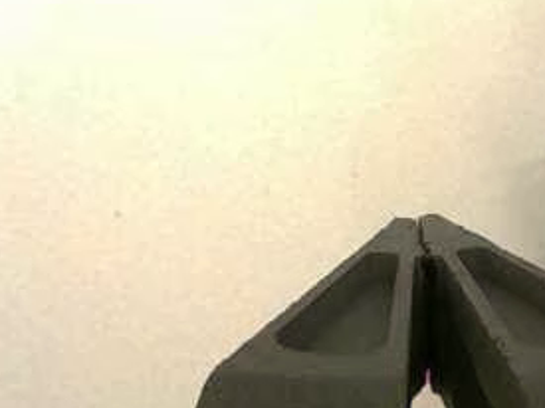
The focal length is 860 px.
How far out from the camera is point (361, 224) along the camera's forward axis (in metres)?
0.391

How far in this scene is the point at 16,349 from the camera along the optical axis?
0.389 m

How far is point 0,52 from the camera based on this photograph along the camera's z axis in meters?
0.433

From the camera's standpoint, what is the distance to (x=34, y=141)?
417mm

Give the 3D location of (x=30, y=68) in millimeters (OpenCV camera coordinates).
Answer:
(-117, -67, 429)

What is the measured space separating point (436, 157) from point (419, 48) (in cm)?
5.8

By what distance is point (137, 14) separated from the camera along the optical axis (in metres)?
0.433

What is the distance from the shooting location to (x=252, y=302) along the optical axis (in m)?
0.385

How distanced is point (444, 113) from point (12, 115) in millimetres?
206

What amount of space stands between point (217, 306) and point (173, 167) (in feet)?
0.224

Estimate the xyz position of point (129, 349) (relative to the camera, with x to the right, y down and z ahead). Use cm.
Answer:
(-5.9, 6.1, 38.4)

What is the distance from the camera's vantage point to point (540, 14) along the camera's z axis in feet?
1.361

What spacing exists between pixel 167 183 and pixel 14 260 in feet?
0.244

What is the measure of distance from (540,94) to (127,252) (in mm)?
207

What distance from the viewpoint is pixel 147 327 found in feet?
1.266

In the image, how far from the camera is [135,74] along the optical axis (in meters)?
0.423

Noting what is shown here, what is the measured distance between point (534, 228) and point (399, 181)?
0.065m

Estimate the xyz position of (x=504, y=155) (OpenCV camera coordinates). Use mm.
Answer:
(109, -23, 395)
